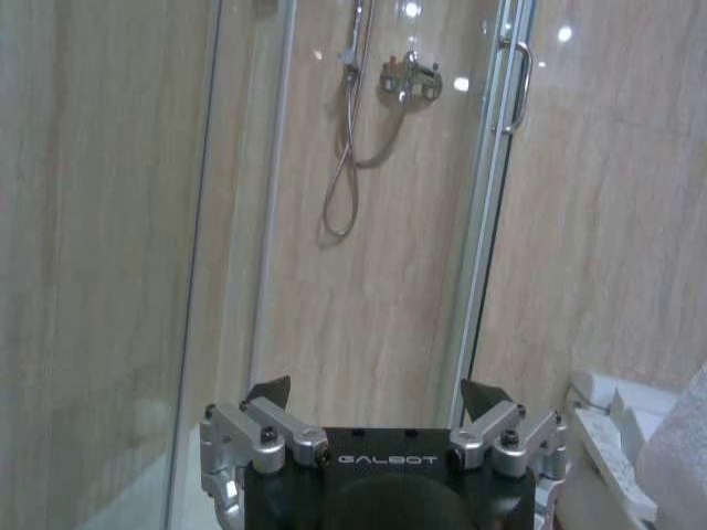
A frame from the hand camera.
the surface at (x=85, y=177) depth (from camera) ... 0.681 m.
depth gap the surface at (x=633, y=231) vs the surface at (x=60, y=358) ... 0.521 m.
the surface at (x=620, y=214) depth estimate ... 1.216 m.
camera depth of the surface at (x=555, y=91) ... 1.225 m.
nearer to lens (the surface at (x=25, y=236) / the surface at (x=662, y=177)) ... The surface at (x=25, y=236).
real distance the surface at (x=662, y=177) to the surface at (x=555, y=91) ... 0.406 m.
